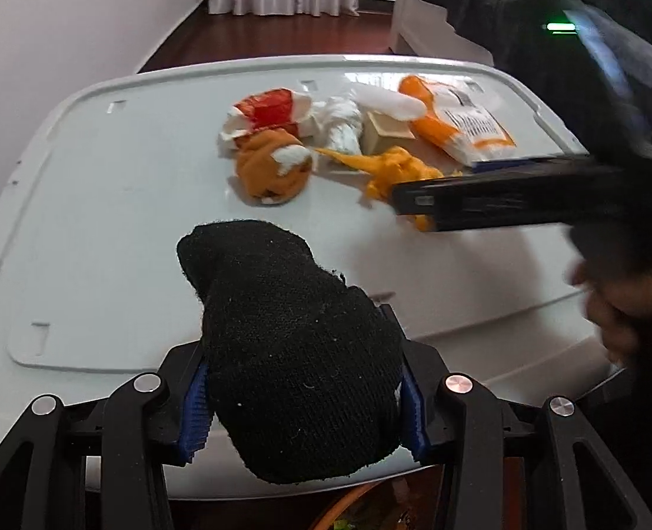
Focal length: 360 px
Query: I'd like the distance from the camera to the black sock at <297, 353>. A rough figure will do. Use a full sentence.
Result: Seen from the camera, the black sock at <297, 353> lies at a depth of 8 cm.
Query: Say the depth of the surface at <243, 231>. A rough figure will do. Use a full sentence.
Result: The range from the camera to the surface at <243, 231> is 12 cm.
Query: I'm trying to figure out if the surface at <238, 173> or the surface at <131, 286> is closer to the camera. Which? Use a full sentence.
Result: The nearer to the camera, of the surface at <238, 173> and the surface at <131, 286>, is the surface at <131, 286>.
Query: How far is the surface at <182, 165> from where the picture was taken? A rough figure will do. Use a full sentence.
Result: The range from the camera to the surface at <182, 165> is 28 cm.
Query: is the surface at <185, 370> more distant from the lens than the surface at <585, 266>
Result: no
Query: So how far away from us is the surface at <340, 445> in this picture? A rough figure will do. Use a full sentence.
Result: The surface at <340, 445> has a depth from the camera of 8 cm.
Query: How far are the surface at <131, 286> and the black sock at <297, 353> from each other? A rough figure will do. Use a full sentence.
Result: Going straight from the surface at <131, 286> to the black sock at <297, 353> covers 18 cm.
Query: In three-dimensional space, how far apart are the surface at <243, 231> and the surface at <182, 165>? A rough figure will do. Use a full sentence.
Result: The estimated distance from the surface at <182, 165> to the surface at <243, 231> is 21 cm.
